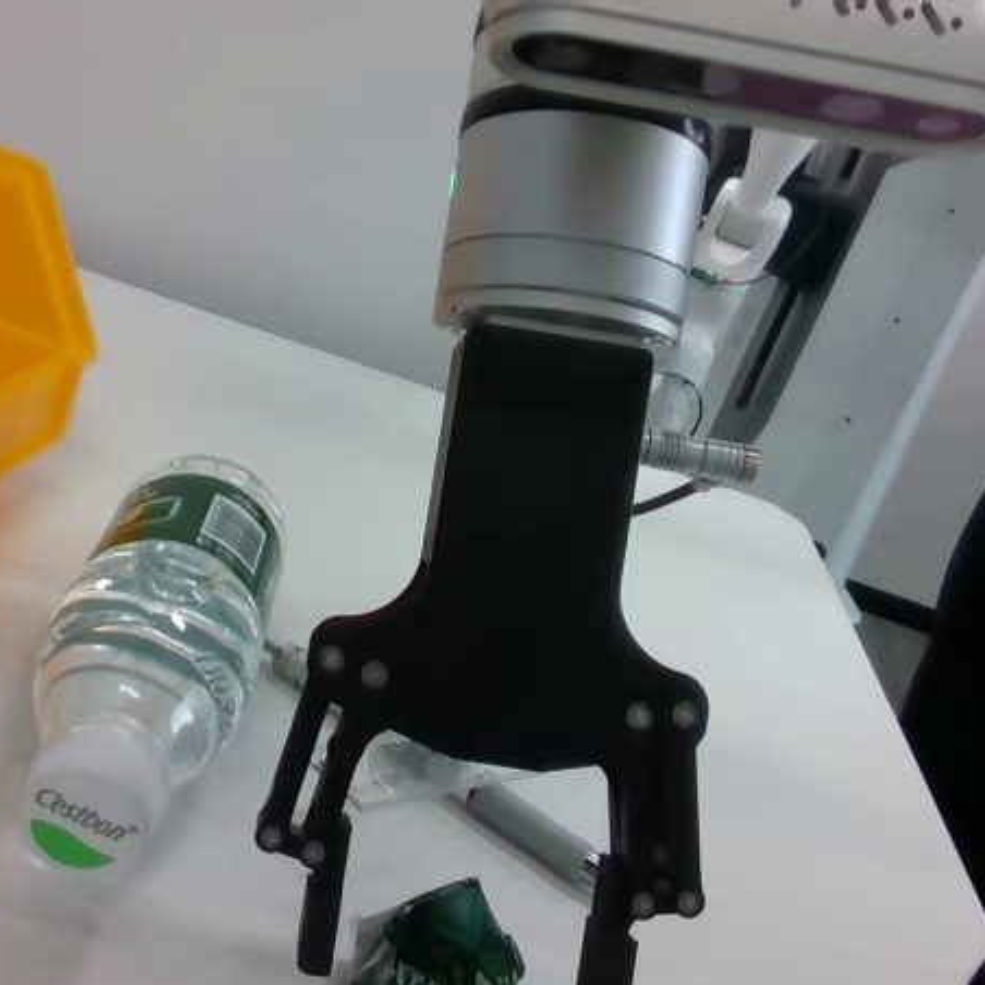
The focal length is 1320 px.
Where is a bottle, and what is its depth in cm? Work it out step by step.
Pixel: (155, 637)
Opposite edges: (48, 628), (243, 702)
Apparent size = √((243 - 48)² + (702 - 628)²) = 209 px
Actual size ≈ 5.6 cm
Depth = focal length × actual size / apparent size = 1320 × 5.6 / 209 = 35.4 cm
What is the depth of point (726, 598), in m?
0.639
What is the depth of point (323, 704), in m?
0.271
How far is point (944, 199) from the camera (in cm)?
183.8
